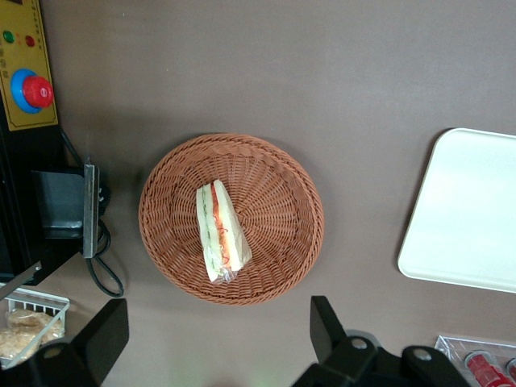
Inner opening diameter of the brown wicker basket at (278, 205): 275 millimetres
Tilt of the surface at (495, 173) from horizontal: 0°
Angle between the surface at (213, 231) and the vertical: 51°
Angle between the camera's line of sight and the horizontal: 72°
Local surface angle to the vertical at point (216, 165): 88°
